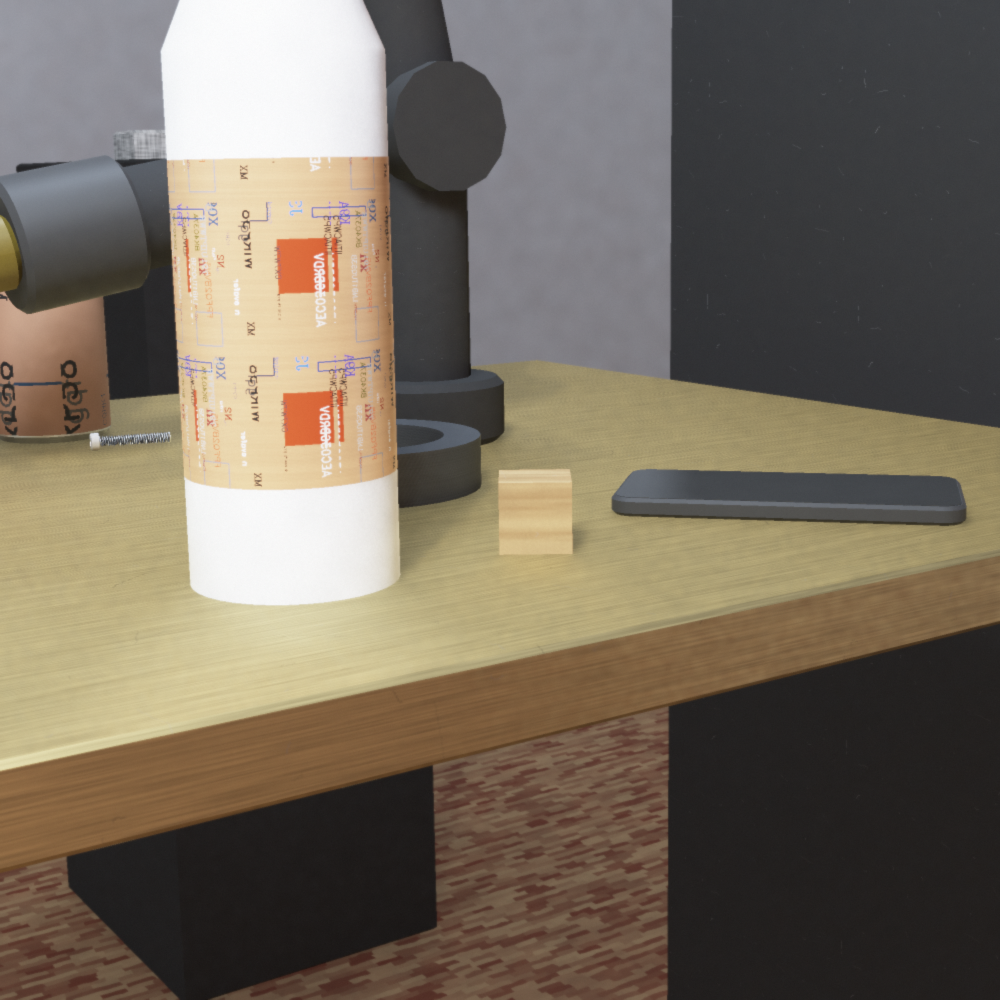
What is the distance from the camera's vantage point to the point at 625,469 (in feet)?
2.625

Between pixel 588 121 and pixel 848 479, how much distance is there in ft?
11.560

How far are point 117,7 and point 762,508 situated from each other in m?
3.298

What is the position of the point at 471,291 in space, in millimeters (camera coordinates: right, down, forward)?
(-71, -522, 4075)

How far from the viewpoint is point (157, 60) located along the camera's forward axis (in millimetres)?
3686

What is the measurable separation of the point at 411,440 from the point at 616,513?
0.140 metres

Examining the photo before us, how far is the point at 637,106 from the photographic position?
4.159m

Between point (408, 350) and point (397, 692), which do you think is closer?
point (397, 692)

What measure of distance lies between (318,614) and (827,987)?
2.914ft

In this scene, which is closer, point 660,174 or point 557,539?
point 557,539

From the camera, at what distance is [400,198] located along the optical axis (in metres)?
0.853

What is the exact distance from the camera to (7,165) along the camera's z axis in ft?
11.821

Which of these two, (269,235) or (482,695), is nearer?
(482,695)

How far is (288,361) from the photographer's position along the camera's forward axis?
542 mm

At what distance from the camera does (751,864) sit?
1.355m

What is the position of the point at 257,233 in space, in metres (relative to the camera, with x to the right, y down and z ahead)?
(-0.079, -0.087, 0.533)

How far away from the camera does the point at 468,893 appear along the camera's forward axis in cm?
245.5

